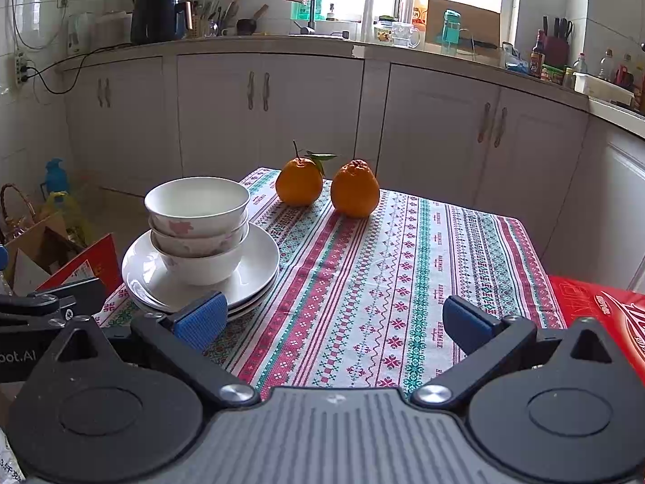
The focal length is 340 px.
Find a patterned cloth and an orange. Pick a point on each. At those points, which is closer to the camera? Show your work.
Patterned cloth: pixel (351, 313), depth ≈ 36.6 cm
Orange: pixel (353, 191), depth ≈ 52.2 cm
Compare the depths: 36.6 < 52.2
Closer: patterned cloth
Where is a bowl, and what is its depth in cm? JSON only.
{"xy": [211, 270], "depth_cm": 31.4}
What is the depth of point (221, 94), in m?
1.161
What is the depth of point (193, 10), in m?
1.385
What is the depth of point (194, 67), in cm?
112.1
